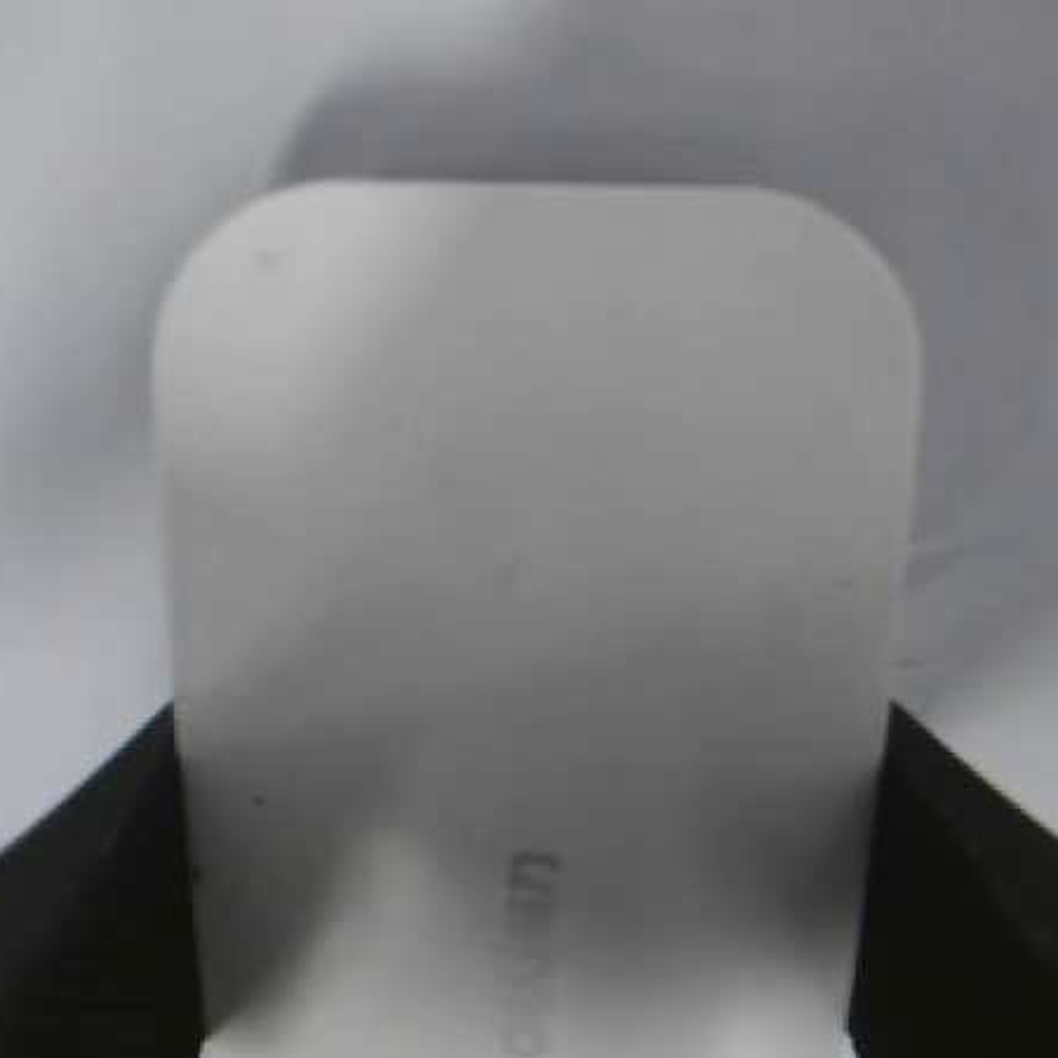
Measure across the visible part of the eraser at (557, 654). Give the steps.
Physical size: about 5.9 cm
Edge pixels: (172, 654), (892, 654)
Size in the image = 892 - 172 = 720 px
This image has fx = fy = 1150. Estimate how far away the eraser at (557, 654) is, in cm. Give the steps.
Depth = focal length * physical size / size in the image = 1150 * 5.9 / 720 = 9.4 cm
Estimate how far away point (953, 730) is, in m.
0.152
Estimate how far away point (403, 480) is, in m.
0.090
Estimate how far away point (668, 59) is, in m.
0.126
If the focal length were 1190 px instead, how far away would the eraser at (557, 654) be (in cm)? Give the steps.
Depth = focal length * physical size / size in the image = 1190 * 5.9 / 720 = 9.8 cm
